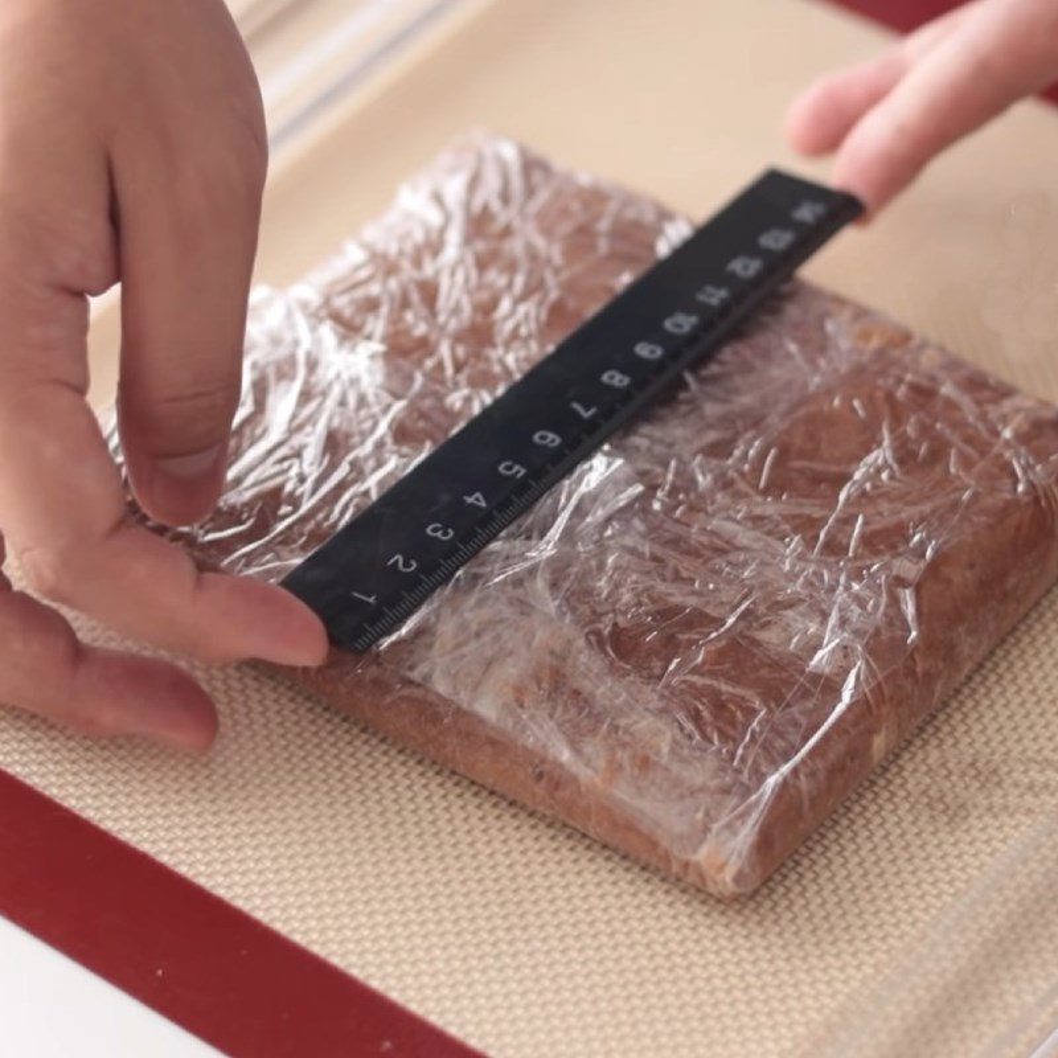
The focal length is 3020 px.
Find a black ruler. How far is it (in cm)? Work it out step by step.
Position in the image: (565, 407)
Endpoints: (319, 614), (827, 189)
Apparent size = √((827 - 319)² + (614 - 189)²) = 662 px
True size ≈ 12.7 cm
Depth = focal length × true size / apparent size = 3020 × 12.7 / 662 = 57.9 cm
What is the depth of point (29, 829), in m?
0.54
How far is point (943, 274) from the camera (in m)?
0.65
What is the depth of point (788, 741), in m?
0.52
